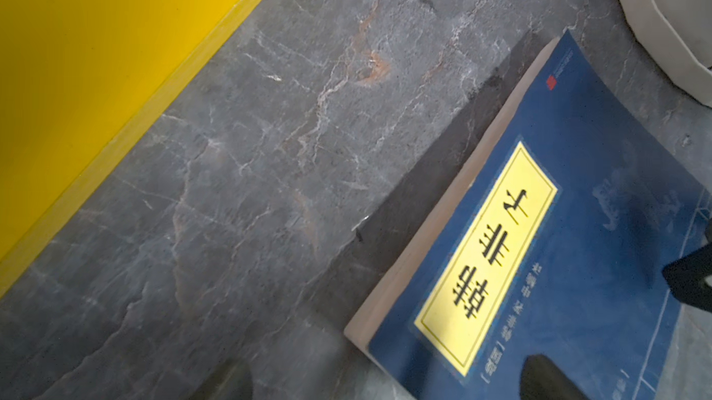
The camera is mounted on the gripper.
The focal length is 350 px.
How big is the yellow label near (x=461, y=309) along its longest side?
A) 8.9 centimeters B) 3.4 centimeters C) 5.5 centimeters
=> A) 8.9 centimeters
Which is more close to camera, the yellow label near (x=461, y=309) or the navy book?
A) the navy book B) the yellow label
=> B) the yellow label
